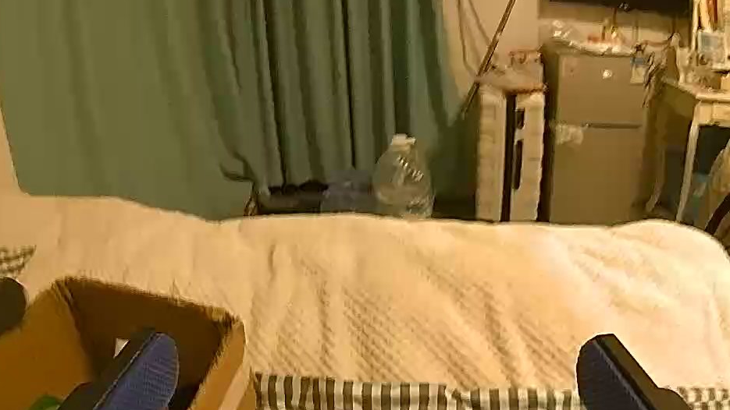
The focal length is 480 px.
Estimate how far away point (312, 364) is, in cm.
50.1
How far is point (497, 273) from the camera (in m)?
0.567
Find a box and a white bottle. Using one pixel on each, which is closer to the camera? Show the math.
Box: at (69, 330), depth ~ 44.2 cm
White bottle: at (400, 179), depth ~ 193.7 cm
Depths: 44.2 < 193.7
Closer to the camera: box
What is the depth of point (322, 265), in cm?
62.1
